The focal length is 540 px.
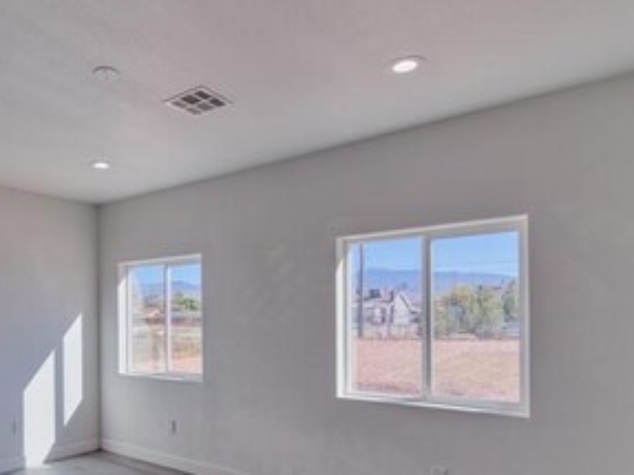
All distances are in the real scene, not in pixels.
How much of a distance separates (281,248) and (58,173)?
1965 millimetres

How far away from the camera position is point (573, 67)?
3269mm

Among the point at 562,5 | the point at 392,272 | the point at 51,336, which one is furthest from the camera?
the point at 51,336

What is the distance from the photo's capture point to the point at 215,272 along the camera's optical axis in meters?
4.65

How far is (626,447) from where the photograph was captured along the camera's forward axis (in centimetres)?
316

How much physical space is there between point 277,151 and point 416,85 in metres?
1.26

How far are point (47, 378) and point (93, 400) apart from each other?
665mm

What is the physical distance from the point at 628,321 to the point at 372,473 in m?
1.73

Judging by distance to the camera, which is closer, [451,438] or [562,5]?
[562,5]

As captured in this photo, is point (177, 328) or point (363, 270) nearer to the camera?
point (363, 270)

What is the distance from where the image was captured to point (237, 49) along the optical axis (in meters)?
2.65

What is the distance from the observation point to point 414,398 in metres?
3.78

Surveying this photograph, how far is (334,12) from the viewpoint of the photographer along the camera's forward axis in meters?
2.45

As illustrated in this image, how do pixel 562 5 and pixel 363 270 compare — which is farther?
pixel 363 270

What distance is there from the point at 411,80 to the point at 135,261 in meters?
3.21

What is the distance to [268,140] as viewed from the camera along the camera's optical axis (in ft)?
13.0

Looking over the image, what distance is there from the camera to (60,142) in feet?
11.8

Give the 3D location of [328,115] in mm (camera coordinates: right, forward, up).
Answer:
(10, 3597, 711)

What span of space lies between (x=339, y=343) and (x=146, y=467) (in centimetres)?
228

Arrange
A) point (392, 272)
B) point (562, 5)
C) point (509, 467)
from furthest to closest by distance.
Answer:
point (392, 272) > point (509, 467) > point (562, 5)

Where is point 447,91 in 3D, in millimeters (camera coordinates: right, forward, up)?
(638, 3397, 754)

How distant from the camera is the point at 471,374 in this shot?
11.9ft

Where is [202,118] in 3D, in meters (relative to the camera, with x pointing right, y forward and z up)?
(-0.74, 3.44, 0.72)
